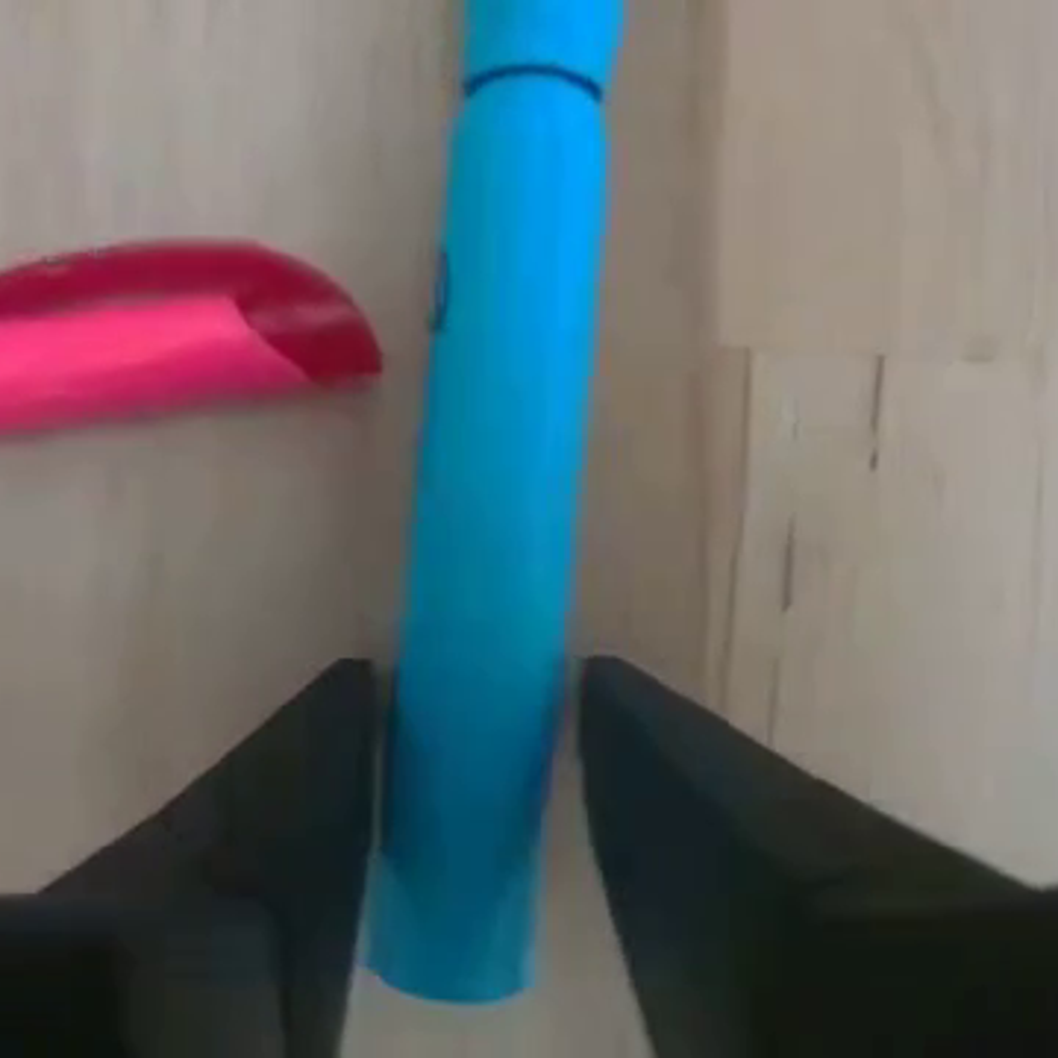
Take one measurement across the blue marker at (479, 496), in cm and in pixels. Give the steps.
Real size: about 1.7 cm
Edges: (414, 489), (578, 507)
Size in pixels = sqrt((578 - 414)^2 + (507 - 489)^2) = 165 px
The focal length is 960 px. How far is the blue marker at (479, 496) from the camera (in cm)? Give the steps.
Depth = focal length * real size / size in pixels = 960 * 1.7 / 165 = 9.9 cm
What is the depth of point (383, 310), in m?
0.110
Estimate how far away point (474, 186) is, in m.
0.095
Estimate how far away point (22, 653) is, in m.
0.108
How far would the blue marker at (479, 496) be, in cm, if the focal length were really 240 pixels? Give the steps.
Depth = focal length * real size / size in pixels = 240 * 1.7 / 165 = 2.5 cm
